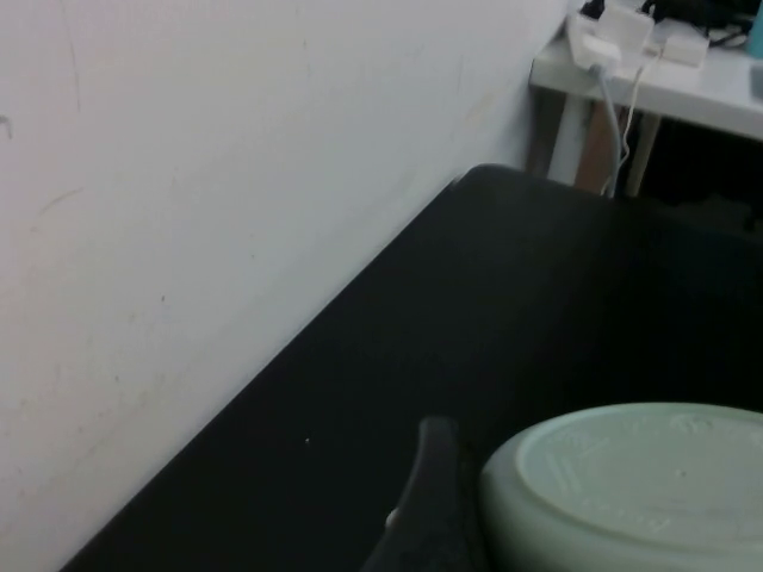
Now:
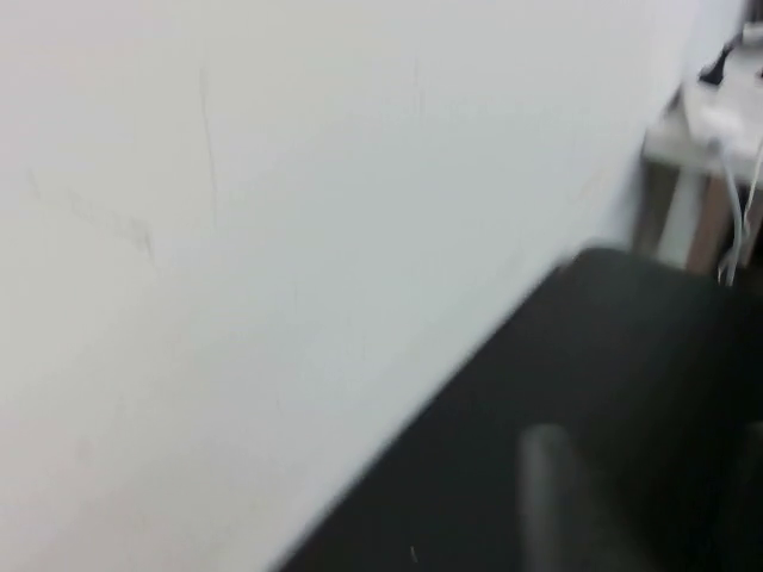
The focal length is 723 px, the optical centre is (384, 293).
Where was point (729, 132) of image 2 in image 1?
[608, 59]
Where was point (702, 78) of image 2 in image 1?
[584, 11]
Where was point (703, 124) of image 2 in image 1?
[585, 51]
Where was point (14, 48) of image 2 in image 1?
out of view
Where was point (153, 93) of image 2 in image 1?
out of view
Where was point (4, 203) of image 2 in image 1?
out of view
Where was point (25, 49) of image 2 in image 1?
out of view
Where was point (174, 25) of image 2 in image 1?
out of view
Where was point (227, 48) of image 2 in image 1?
out of view
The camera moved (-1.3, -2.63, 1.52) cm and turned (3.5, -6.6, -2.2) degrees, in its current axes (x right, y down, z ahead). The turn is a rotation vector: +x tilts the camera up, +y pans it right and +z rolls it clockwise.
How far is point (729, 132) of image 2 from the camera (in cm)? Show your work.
Match in image 1: (608, 59)
Lens distortion: small
Without the rotation = (608, 59) rotated by (-3.5, 6.6, 2.2) degrees = (707, 108)
Shift in y = 108 − 132 = -24 px
Pixels from centre = 108 − 293 = -185 px
Depth = (focal length × move down − pixels from centre × move ahead) ÷ shift = (723 × (-2.63) − (-185) × 1.52) ÷ (-24) = (-1901.49 − (-281.2)) ÷ (-24) = -1620.29 ÷ (-24) = 67.5 cm
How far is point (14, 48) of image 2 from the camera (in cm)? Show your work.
Match in image 1: out of view, so can't triangulate
Depth ≈ 22.1 cm
